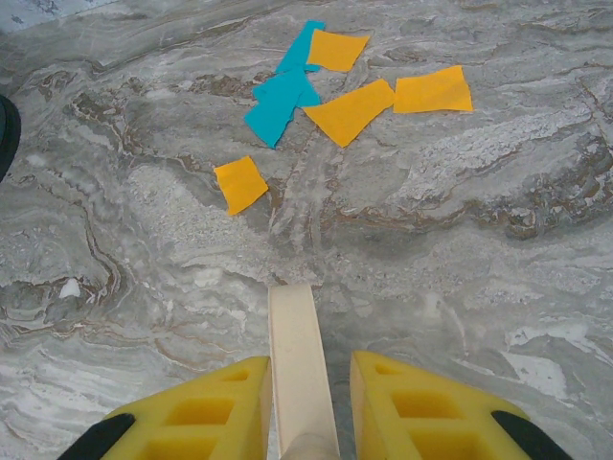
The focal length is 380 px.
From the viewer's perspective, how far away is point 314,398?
0.143 metres

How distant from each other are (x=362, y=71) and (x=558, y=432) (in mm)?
309

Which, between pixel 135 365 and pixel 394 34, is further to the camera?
pixel 394 34

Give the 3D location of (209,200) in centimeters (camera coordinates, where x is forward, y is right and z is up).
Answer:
(32.9, -8.7, 2.6)

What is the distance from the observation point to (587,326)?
0.728ft

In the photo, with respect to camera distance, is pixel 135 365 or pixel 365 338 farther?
pixel 135 365

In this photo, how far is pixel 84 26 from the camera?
19.70 inches

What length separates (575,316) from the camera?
0.226 meters

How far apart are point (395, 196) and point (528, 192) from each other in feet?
0.304

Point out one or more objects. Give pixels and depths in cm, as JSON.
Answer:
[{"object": "brush", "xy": [299, 355], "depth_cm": 15.5}, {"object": "table", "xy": [460, 287], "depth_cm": 24.9}]

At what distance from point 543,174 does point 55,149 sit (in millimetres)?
475

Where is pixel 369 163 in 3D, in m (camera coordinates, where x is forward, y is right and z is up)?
(0.305, 0.050, 0.055)

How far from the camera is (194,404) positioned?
0.071 metres

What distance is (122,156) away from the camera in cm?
37.9

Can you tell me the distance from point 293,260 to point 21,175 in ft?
1.103

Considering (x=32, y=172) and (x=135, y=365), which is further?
(x=32, y=172)

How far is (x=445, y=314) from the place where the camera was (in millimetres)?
244

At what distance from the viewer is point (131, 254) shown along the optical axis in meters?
0.326
